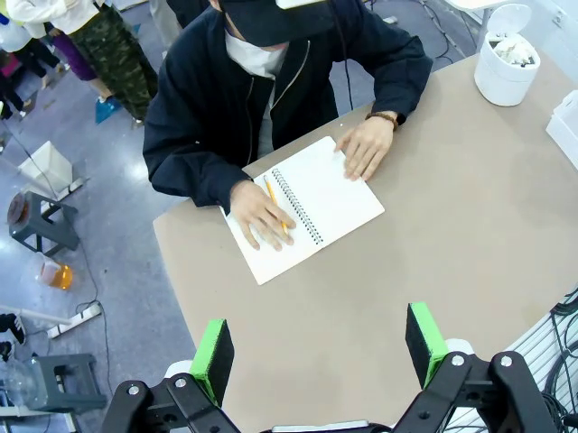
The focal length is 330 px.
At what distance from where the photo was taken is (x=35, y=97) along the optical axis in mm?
2699

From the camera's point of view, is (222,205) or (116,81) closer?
(222,205)

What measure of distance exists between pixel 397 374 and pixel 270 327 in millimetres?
245

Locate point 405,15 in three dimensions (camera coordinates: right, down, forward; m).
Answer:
(0.893, -1.563, 2.036)

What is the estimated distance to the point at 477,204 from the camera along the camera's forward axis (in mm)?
573

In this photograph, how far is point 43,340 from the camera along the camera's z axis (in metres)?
1.643

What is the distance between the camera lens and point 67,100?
2464 millimetres

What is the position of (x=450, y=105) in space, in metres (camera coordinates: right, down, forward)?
(0.376, -0.268, 0.660)

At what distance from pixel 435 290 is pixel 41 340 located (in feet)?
7.604

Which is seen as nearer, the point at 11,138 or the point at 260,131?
the point at 260,131

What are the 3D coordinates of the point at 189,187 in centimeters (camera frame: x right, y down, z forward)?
(-20.0, -6.8, 64.0)

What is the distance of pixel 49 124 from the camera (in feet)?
7.903

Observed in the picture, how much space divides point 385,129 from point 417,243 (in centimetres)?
22.4

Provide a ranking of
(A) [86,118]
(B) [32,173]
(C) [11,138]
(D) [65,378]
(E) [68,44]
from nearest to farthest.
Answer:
1. (E) [68,44]
2. (D) [65,378]
3. (B) [32,173]
4. (A) [86,118]
5. (C) [11,138]

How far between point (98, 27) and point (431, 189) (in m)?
1.620

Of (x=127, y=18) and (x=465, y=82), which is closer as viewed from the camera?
(x=465, y=82)

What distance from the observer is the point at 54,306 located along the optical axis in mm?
1713

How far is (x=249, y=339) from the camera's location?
0.575 m

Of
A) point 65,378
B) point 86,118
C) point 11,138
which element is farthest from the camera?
point 11,138

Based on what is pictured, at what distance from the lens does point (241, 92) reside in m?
0.640

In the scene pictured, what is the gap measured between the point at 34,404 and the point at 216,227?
1.507m

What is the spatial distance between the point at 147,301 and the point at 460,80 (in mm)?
1682

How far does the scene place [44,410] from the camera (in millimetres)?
1123
